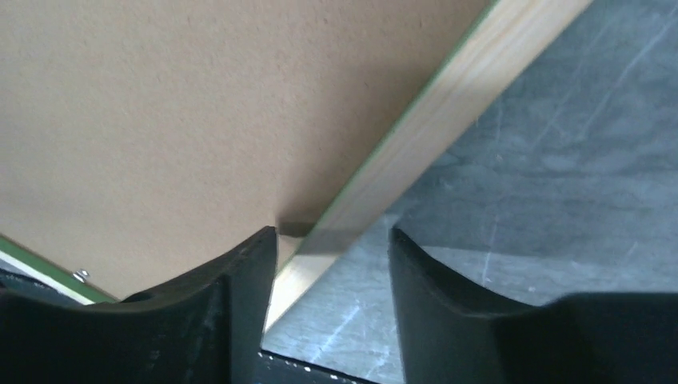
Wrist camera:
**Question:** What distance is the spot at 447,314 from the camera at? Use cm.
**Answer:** 6.3 centimeters

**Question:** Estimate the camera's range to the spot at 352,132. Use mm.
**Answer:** 119 millimeters

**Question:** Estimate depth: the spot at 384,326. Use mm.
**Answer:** 198 millimeters

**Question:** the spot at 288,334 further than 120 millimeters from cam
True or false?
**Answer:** True

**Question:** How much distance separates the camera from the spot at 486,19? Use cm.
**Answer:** 8.4 centimeters

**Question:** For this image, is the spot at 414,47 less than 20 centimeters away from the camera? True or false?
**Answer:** True

